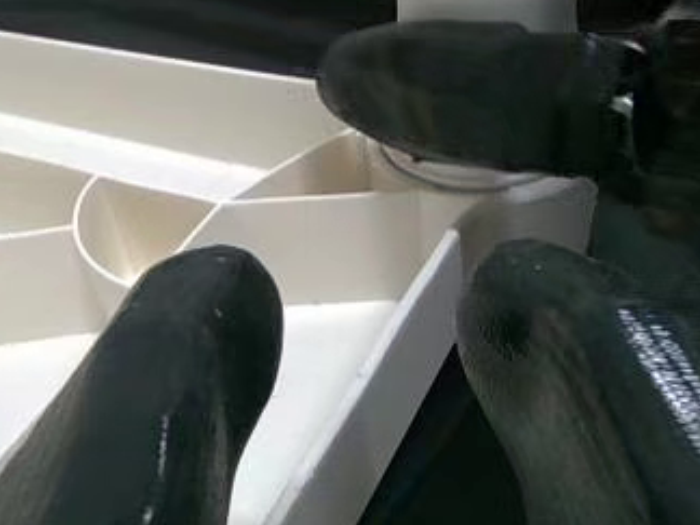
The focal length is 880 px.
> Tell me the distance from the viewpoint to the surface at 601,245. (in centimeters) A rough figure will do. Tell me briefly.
Roughly 22 centimeters.
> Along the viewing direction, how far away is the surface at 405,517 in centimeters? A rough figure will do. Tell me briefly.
Around 17 centimeters.
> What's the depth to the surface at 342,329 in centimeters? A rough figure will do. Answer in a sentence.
That's 20 centimeters.
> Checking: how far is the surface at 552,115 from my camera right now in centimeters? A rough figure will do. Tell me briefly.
Estimated at 15 centimeters.
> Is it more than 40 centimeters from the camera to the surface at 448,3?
No.
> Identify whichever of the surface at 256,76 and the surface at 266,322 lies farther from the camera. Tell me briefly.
Farther: the surface at 256,76
